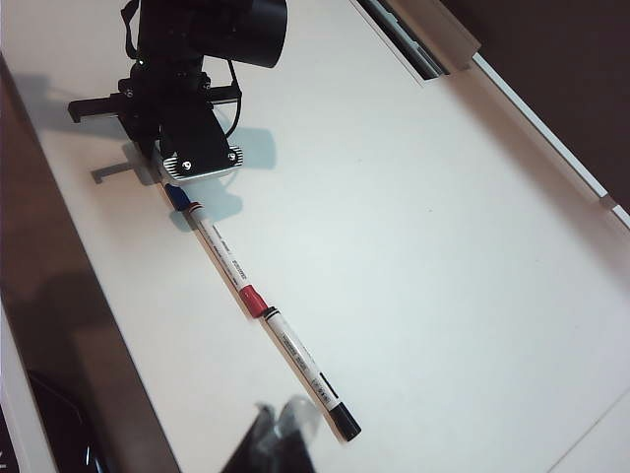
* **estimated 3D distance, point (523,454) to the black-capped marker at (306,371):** 24.3 cm
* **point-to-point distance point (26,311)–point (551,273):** 118.4 cm
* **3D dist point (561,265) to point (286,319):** 39.8 cm
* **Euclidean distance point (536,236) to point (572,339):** 14.7 cm
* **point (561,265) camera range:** 61.6 cm
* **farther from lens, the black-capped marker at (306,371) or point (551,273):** point (551,273)
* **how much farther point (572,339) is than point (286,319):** 9.2 cm
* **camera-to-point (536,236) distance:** 63.1 cm
